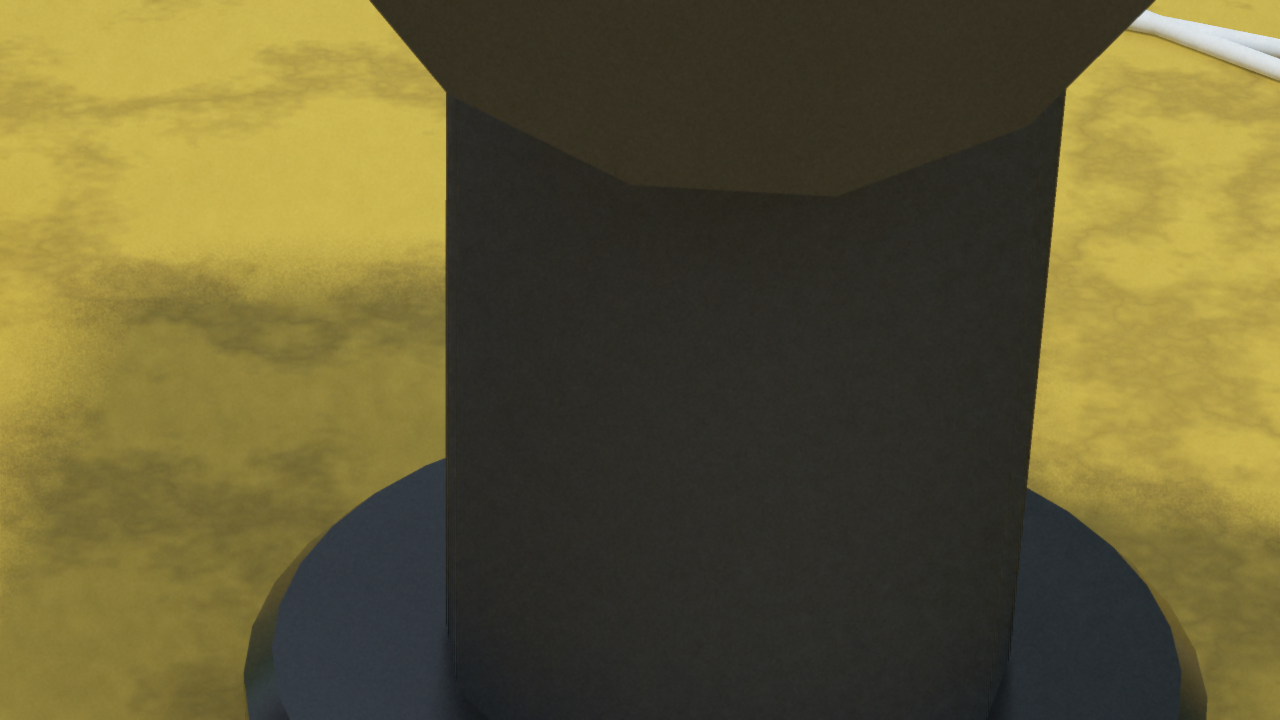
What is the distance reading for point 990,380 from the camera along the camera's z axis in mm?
420

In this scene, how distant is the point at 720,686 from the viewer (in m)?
0.426

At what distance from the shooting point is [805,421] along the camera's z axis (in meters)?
0.406

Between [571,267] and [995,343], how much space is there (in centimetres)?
5.5

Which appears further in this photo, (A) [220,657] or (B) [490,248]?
(A) [220,657]

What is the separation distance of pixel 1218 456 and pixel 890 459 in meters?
0.185

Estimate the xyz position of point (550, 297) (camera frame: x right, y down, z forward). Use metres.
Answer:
(-0.011, -0.008, 0.408)

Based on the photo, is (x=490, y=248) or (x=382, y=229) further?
(x=382, y=229)

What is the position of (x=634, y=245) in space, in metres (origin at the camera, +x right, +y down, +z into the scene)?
(-0.001, -0.014, 0.398)

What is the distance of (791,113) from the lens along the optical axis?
368mm

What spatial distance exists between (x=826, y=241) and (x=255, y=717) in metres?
0.113

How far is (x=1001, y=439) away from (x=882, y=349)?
0.030 meters

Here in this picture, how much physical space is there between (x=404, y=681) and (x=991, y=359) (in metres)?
0.095

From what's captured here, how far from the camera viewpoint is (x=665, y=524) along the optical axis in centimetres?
41.4

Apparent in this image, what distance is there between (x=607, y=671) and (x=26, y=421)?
18.8cm

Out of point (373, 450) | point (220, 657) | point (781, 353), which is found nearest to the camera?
point (781, 353)

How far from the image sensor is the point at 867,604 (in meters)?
0.423

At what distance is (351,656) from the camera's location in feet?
1.514

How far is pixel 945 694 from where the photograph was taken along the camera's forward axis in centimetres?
44.0

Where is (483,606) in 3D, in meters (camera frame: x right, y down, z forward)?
(-0.021, 0.033, 0.442)

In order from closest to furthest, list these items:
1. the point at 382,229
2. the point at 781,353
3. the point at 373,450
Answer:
the point at 781,353
the point at 373,450
the point at 382,229

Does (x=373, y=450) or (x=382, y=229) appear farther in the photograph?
(x=382, y=229)

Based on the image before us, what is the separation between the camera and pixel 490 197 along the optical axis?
1.352 ft
